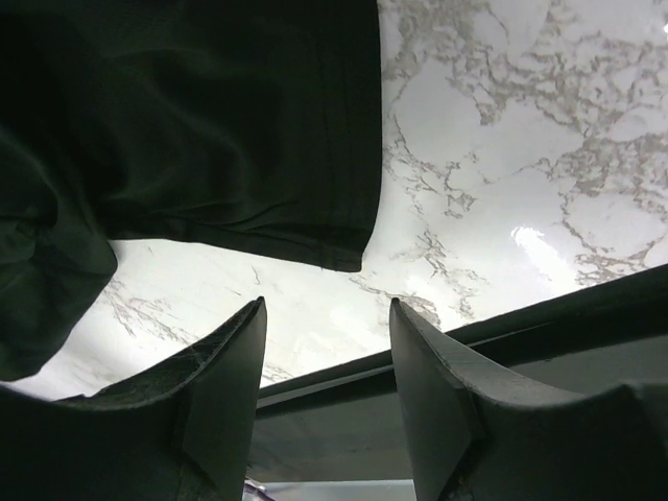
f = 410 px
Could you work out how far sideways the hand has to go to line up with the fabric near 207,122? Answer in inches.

Left by 1.7 inches

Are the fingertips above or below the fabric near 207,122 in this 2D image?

Below

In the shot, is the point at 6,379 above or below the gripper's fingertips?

Below

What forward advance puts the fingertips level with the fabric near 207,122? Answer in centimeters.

5.0 centimeters

